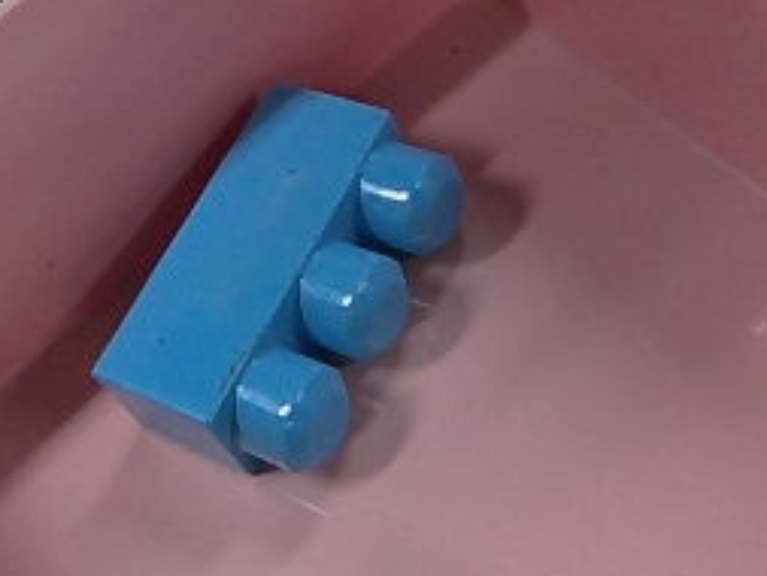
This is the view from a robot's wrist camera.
Prompt: Would you mind estimating how wide the block near column 277, row 283 is? A rough figure will do. Tell me briefly.
Response: About 0.06 m across.

Prompt: Compute the depth of the block near column 277, row 283 in camera coordinates. A rough figure will do. Tell me briefly.
Response: About 0.35 m from the camera.

Prompt: So how long's the block near column 277, row 283? A rough figure will do. Tell me briefly.
Response: close to 0.10 m

